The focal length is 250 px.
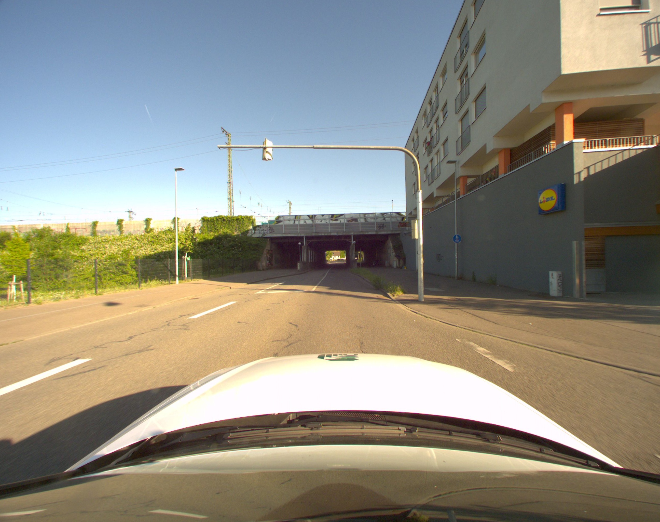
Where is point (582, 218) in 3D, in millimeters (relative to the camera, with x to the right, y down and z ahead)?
(9784, -1606, 9746)

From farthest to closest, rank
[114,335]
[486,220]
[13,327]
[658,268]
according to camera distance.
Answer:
[486,220], [658,268], [13,327], [114,335]

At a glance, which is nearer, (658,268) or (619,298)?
(619,298)

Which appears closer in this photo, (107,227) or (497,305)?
(497,305)

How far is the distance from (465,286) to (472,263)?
3.78 metres

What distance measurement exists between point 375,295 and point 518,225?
756 cm

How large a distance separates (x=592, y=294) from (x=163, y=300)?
1733cm

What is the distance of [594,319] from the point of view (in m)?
6.06

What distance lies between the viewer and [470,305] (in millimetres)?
8197

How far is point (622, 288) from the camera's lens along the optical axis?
963 centimetres

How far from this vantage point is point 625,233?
949 centimetres

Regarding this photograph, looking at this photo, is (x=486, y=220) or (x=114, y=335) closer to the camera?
(x=114, y=335)

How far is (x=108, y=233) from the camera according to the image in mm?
42680

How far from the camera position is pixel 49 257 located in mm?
29188

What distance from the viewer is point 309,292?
12060 mm

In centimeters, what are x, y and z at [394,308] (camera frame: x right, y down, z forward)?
(201, 161, 827)

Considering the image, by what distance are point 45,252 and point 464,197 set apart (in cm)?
4298

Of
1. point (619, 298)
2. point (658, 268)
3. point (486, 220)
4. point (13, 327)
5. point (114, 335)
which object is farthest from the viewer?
point (486, 220)

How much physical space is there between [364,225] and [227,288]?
27.9 meters

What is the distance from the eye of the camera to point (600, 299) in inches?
326

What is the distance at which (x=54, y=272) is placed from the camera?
28.1 meters

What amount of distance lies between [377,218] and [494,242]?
27.3 metres

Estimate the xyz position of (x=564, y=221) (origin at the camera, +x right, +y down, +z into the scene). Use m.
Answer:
(8.64, -1.41, 9.28)
